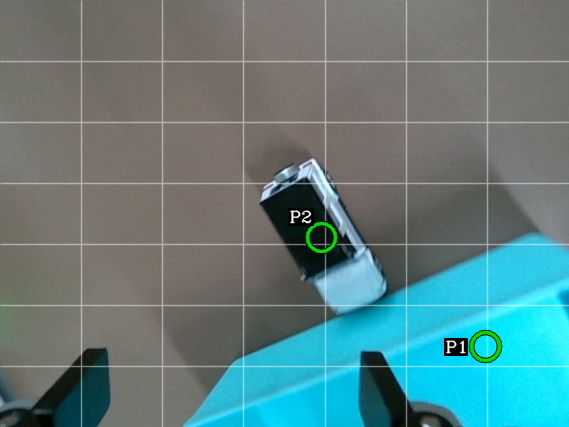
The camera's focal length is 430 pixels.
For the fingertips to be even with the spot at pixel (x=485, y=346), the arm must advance 16cm.
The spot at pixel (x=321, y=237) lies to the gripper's right.
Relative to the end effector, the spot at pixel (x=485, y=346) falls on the right.
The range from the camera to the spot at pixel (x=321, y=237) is 30cm.
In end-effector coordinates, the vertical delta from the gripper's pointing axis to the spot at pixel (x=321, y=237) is 2cm up.
